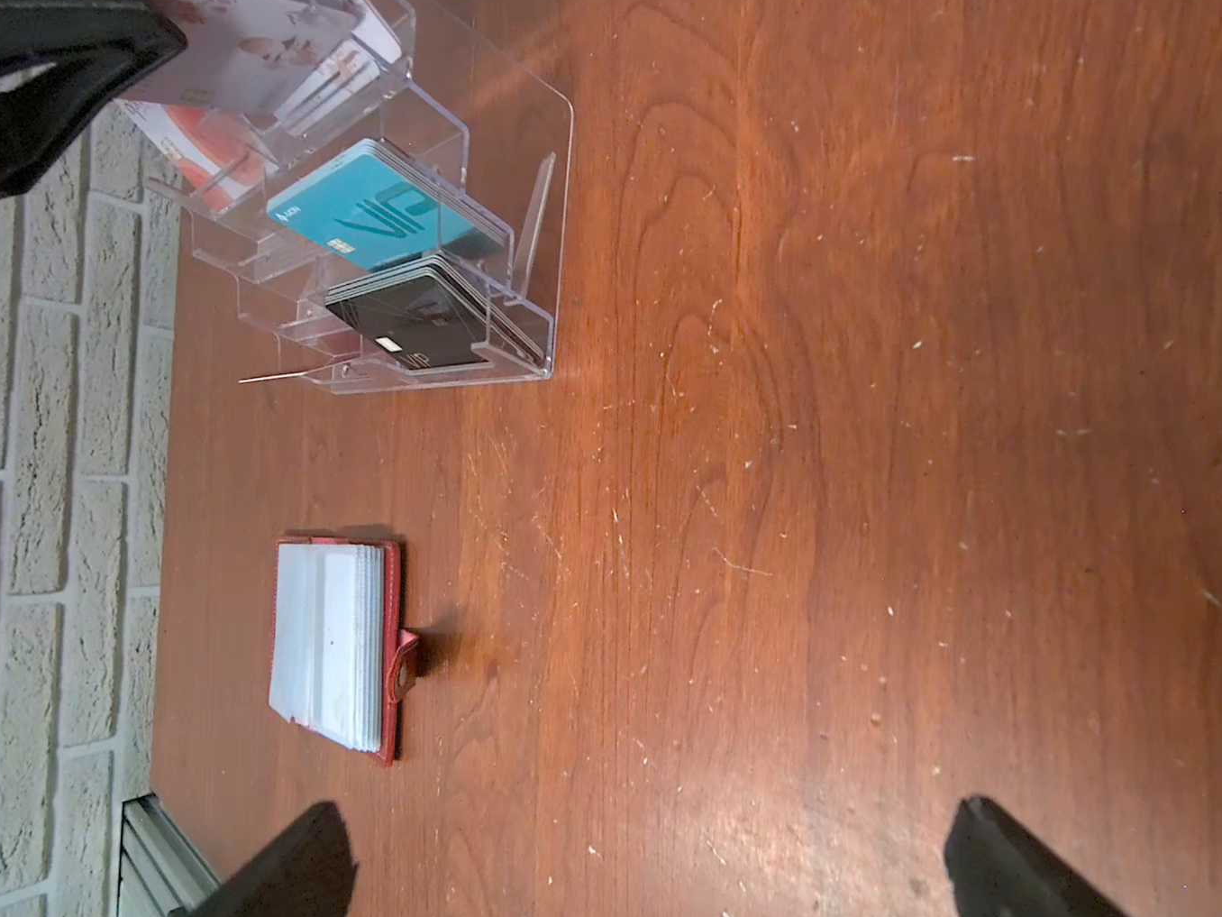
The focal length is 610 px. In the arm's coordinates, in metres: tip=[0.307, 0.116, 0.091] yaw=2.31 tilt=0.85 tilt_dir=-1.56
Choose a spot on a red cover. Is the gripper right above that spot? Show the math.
Red cover: pixel (404, 667)
Going straight down, the gripper lands at: (855, 704)
Error right in the image: about -0.202 m
Error up in the image: about -0.015 m (as if seen from straight overhead; perspective puts the point's pixel above the landing spot)
Image right, in the arm's axes = (cos(yaw), sin(yaw)) = (cos(2.31), sin(2.31)) = (-0.674, 0.739)
Image up, in the arm's axes = (-sin(yaw), cos(yaw)) = (-0.739, -0.674)
Move = error right * image right + error up * image up = -0.202 * (-0.674, 0.739) + (-0.015) * (-0.739, -0.674) = (0.147, -0.139) m
New position = tip + move = (0.307, 0.116) + (0.147, -0.139) = (0.454, -0.023) m
Distance to move = sqrt(0.147^2 + (-0.139)^2) = 0.202 m
Lined up (within 0.02 m)? 0.202 >= 0.02, so no
